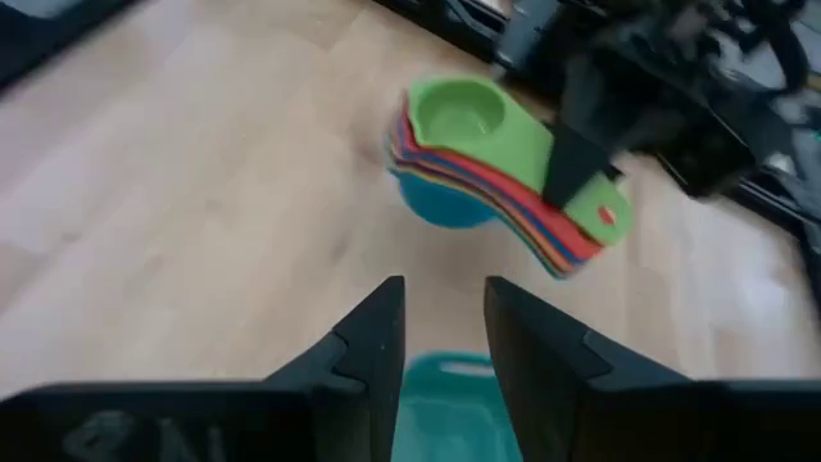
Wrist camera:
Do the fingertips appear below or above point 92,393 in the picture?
above
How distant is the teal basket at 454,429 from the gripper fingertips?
~17.7 centimeters
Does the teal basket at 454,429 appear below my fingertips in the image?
yes
